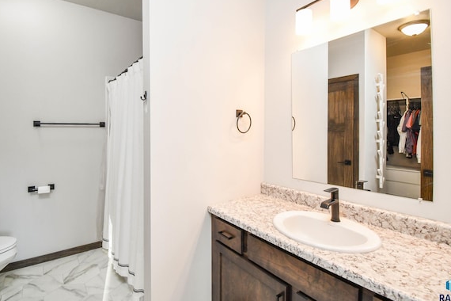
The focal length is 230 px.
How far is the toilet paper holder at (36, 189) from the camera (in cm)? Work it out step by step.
Opposite edges: (27, 189), (54, 186)
Physical size ≈ 27.7 cm
Size in the image = sqrt((54 - 27)^2 + (189 - 186)^2) = 27 px
Distance from the camera = focal length * physical size / size in the image = 230 * 27.7 / 27 = 236.0 cm
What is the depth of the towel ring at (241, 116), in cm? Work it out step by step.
Opposite edges: (242, 109), (242, 134)
Physical size ≈ 17.1 cm
Size in the image = 134 - 109 = 25 px
Distance from the camera = focal length * physical size / size in the image = 230 * 17.1 / 25 = 157.3 cm
